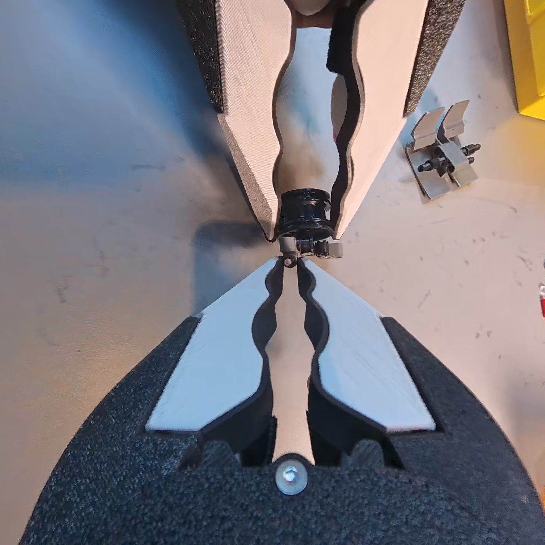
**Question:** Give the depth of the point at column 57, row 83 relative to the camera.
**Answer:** The point at column 57, row 83 sits about 5.9 inches away.

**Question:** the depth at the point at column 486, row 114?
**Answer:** 9.4 inches, roughly.

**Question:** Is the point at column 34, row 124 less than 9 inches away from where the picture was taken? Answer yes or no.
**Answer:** yes

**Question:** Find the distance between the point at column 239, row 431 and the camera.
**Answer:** Around 2.7 inches.

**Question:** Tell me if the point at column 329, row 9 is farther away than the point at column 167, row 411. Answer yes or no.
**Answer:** yes

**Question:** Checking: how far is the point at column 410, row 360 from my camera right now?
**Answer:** Somewhere near 3.0 inches.

